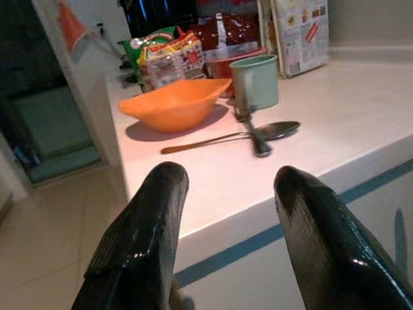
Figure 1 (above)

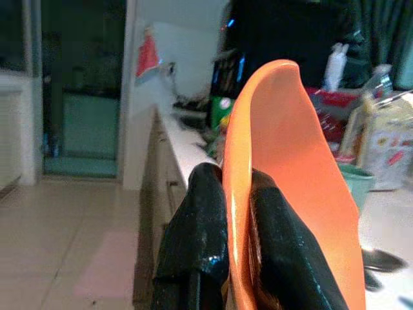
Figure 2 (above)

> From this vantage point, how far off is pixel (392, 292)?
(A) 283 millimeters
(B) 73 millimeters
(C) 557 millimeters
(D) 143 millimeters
A
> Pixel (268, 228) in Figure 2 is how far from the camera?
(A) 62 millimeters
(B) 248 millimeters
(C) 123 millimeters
A
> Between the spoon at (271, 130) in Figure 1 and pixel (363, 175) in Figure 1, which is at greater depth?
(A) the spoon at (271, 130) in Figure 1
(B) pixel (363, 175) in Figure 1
A
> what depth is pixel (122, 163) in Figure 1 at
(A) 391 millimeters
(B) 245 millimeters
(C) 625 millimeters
A
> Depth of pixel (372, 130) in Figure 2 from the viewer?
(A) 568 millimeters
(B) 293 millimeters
A
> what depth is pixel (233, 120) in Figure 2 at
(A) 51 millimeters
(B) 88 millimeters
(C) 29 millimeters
B
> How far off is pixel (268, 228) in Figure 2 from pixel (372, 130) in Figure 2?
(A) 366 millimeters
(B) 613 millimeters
B
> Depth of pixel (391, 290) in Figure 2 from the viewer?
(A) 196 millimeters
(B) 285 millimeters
B
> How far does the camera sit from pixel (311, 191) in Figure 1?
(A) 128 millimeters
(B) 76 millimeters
B
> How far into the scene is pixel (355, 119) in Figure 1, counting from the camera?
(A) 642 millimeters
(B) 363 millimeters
B
